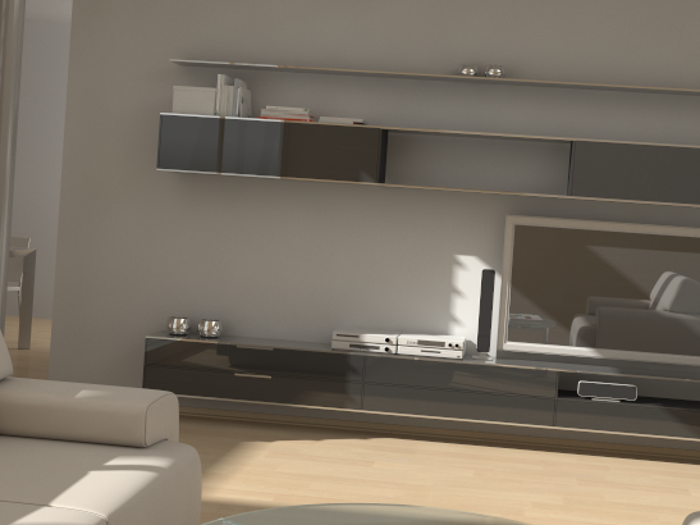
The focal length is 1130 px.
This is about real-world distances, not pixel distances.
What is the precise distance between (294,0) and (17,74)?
1572 millimetres

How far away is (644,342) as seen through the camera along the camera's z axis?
236 inches

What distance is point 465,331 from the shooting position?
623 centimetres

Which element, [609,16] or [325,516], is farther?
[609,16]

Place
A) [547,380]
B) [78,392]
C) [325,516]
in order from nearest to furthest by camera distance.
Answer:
[325,516], [78,392], [547,380]

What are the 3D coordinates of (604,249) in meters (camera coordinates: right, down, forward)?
(1.36, -0.07, 6.01)

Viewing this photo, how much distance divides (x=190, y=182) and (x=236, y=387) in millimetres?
1190

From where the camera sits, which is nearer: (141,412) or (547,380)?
(141,412)

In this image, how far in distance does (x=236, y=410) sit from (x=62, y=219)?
147 centimetres

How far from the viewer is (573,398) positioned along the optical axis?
231 inches

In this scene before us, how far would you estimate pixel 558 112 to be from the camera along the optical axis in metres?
6.10

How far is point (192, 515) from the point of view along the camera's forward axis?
12.1 feet

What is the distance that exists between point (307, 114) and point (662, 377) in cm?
231

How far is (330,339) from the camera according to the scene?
20.8 feet

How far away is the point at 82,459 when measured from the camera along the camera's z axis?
347 centimetres

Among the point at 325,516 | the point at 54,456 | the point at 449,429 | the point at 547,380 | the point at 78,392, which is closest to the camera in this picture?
the point at 325,516

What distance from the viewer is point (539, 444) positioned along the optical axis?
20.2ft

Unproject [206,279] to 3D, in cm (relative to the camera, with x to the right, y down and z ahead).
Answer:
(-80, 10, 643)

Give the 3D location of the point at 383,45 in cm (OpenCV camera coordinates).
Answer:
(18, -120, 623)

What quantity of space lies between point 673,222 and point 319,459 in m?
2.28

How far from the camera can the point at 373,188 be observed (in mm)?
6270

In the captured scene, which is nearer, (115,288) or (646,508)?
(646,508)

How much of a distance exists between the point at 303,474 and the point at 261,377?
38.6 inches
